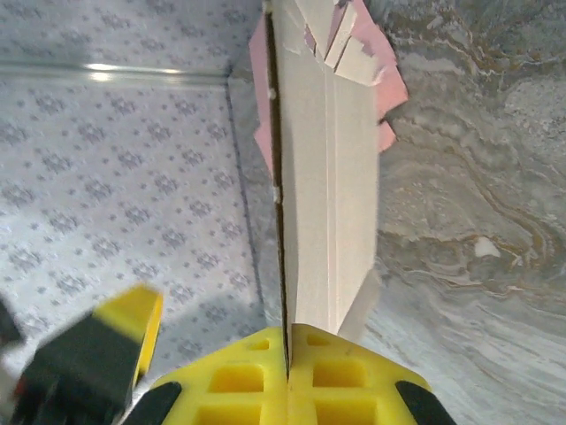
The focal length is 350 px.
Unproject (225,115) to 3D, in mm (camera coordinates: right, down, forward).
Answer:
(-139, -232, 823)

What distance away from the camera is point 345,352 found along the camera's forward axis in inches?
2.93

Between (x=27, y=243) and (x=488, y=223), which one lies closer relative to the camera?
(x=488, y=223)

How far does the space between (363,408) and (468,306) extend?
300mm

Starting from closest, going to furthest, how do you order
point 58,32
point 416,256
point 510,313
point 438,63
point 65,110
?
point 510,313 < point 438,63 < point 416,256 < point 58,32 < point 65,110

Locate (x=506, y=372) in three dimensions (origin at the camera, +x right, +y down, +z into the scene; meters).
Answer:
(0.186, 0.134, 0.287)

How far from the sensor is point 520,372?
0.907 feet

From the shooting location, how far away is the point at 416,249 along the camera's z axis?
357mm

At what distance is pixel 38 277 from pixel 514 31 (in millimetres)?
757

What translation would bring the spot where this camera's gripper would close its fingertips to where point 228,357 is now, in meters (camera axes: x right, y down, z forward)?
(-0.013, -0.005, -0.020)

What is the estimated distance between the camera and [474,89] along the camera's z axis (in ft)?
0.928

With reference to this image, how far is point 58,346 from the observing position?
0.195 m

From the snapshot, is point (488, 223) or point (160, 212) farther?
point (160, 212)

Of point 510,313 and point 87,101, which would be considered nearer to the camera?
point 510,313

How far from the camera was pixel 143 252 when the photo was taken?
2.301 ft

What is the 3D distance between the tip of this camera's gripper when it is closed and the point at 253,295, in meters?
0.718

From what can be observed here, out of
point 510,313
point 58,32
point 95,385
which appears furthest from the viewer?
point 58,32

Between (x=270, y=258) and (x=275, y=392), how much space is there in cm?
63.4

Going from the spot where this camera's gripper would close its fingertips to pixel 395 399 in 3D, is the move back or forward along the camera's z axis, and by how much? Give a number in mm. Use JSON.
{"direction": "back", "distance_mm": 36}

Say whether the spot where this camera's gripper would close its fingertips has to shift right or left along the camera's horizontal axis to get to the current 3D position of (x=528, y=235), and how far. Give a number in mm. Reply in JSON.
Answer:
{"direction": "right", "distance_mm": 184}

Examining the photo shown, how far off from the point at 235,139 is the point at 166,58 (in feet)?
0.720

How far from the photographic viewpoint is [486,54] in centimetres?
27.1

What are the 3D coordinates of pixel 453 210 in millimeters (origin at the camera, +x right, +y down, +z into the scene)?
(155, -2, 314)

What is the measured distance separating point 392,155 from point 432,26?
12.5 cm

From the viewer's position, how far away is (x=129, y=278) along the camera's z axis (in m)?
0.683

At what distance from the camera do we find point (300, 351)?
0.249 ft

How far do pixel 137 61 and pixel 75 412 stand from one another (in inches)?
27.32
